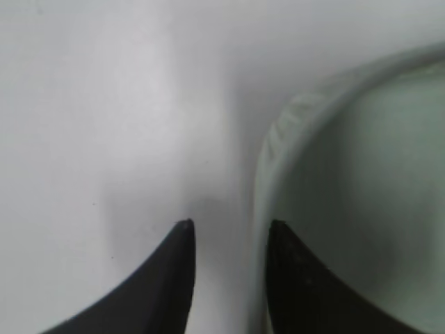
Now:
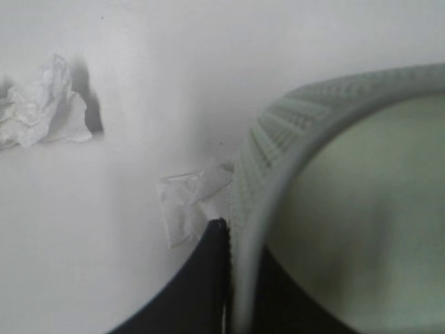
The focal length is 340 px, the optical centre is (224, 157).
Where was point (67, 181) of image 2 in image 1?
out of view
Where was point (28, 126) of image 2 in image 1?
out of view
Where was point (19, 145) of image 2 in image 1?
out of view
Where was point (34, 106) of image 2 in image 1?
out of view
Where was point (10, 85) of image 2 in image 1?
out of view
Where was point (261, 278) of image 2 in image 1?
on the gripper
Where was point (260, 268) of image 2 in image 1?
on the gripper
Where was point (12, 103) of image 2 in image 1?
out of view
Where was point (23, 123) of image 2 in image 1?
out of view
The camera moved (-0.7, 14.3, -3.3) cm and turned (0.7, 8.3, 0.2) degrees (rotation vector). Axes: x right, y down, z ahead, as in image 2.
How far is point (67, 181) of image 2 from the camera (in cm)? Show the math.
Match in image 1: out of view, so can't triangulate
Estimated depth ≈ 19.5 cm
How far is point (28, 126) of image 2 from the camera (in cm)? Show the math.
Match in image 1: out of view, so can't triangulate
Estimated depth ≈ 17.1 cm
